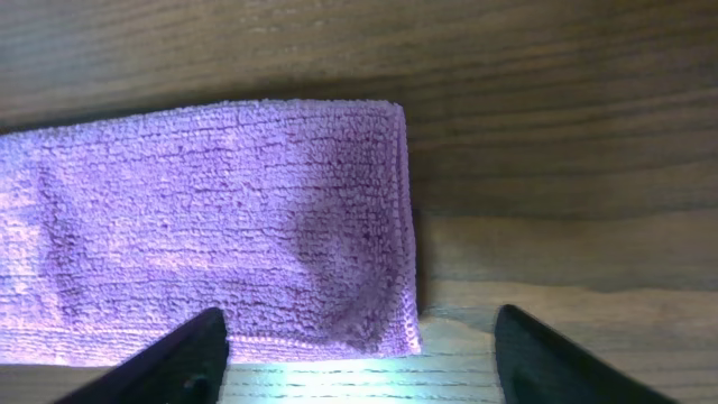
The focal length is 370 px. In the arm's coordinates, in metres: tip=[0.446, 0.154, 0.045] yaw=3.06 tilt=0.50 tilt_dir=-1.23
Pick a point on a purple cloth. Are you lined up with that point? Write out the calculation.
Purple cloth: at (226, 205)
Going straight down, the gripper lands at: (376, 302)
Error right in the picture ~ -0.060 m
Error up in the picture ~ 0.033 m
Picture right, in the arm's axes = (cos(yaw), sin(yaw)) = (cos(3.06), sin(3.06)) = (-0.997, 0.082)
Picture up, in the arm's axes = (-sin(yaw), cos(yaw)) = (-0.082, -0.997)
Move = error right * picture right + error up * picture up = -0.060 * (-0.997, 0.082) + 0.033 * (-0.082, -0.997) = (0.057, -0.038) m
New position = tip + move = (0.446, 0.154) + (0.057, -0.038) = (0.503, 0.116) m
Length of the move = sqrt(0.057**2 + (-0.038)**2) = 0.069 m
Lined up (within 0.02 m)? 0.069 >= 0.02, so no
